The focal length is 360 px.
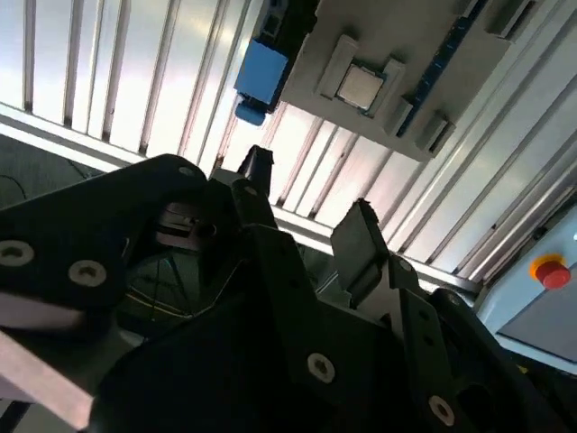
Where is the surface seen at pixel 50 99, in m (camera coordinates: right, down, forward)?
(-0.241, -0.117, 0.361)

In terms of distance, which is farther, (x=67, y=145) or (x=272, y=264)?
(x=67, y=145)

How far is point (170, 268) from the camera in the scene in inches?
59.35

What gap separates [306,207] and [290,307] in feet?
1.121

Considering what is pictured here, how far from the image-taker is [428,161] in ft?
1.232

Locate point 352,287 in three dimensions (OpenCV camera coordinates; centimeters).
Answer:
(2.3, 2.6, 12.7)

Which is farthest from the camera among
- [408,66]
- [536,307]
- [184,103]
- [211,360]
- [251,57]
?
[536,307]

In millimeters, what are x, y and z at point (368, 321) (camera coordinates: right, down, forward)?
(21, 27, 91)

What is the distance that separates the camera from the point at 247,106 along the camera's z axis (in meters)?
0.191

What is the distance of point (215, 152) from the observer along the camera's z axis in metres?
0.384

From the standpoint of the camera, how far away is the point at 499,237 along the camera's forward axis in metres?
0.420

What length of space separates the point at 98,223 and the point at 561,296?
50.2 centimetres

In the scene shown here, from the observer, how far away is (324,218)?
0.420 m

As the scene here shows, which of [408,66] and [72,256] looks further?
[408,66]

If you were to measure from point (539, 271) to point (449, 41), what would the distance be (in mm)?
266

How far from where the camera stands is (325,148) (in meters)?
0.375

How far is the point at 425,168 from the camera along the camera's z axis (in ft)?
1.247

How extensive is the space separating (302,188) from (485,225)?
0.713ft

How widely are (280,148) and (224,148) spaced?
0.061 metres

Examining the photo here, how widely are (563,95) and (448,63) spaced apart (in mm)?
128

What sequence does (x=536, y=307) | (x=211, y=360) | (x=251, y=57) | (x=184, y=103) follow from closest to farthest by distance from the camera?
1. (x=211, y=360)
2. (x=251, y=57)
3. (x=184, y=103)
4. (x=536, y=307)

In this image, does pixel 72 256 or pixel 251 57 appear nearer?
pixel 72 256

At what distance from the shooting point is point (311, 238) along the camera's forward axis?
0.433 meters
